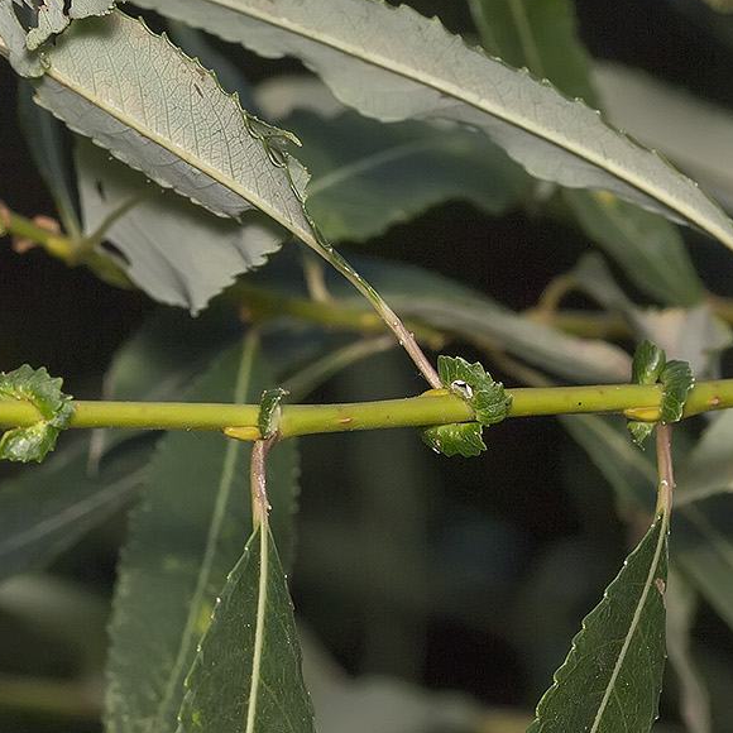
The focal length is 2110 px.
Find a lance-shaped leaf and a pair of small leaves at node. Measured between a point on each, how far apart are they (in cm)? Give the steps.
Lance-shaped leaf: pixel (384, 61), depth ≈ 23.1 cm
Pair of small leaves at node: pixel (667, 387), depth ≈ 22.9 cm
Offset in the image plane ≈ 4.7 cm
Depth offset = 23.1 − 22.9 = 0.2 cm
Straight-line distance = √(offset in the image plane² + depth offset²) = √(4.7² + 0.2²) = 4.7 cm
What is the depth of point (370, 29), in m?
0.231
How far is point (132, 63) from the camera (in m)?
0.216
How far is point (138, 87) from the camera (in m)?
0.216
